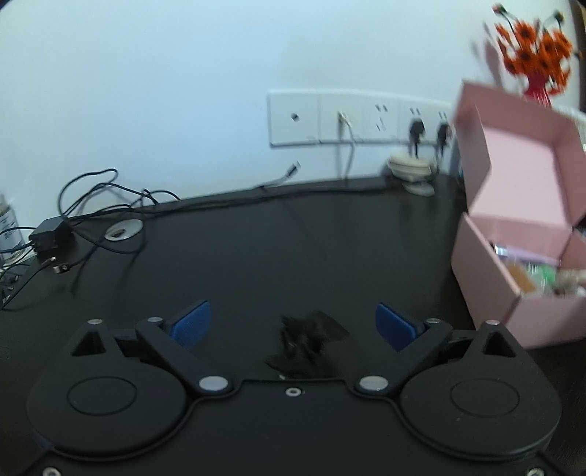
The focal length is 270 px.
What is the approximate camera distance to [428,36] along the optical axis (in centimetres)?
40.9

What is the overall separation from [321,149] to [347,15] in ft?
0.876

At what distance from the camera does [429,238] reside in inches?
11.86

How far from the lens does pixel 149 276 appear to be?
248 mm

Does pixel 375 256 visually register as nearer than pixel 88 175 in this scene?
Yes

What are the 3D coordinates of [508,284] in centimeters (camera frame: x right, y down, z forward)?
(14.0, 3.0, 13.6)

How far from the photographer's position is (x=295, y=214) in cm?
36.3

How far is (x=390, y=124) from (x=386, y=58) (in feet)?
0.451

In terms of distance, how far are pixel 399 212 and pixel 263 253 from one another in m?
0.206

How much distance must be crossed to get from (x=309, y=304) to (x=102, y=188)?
40.8 cm

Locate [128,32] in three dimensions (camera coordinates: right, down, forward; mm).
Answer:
(-263, -327, 280)

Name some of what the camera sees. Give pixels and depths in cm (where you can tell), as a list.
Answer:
- open pink box (483, 293): 16.9 cm
- black adapter (51, 238)
- dark desk (293, 249): 28.9 cm
- white cable reel (410, 168)

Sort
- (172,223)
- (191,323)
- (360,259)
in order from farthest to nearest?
(172,223) → (360,259) → (191,323)

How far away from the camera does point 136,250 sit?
28.4cm

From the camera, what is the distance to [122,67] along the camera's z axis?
0.308 m

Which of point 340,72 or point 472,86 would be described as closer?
point 472,86

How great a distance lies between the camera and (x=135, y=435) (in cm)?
3.7

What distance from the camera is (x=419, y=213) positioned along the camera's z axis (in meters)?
0.360
